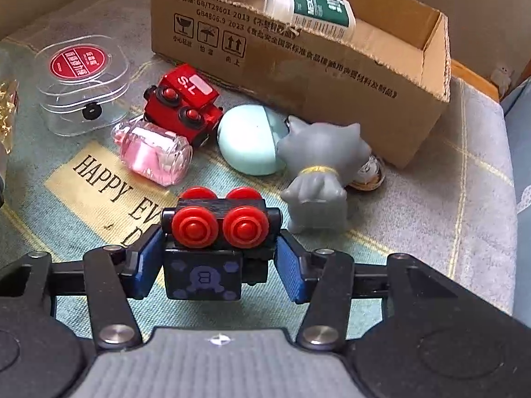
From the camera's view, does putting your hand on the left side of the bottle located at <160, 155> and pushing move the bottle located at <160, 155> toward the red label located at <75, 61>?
no
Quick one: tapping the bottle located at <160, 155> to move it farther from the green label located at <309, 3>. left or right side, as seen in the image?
right
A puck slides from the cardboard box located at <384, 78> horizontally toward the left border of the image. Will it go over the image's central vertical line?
yes
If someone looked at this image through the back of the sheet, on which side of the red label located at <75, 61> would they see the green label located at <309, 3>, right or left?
left
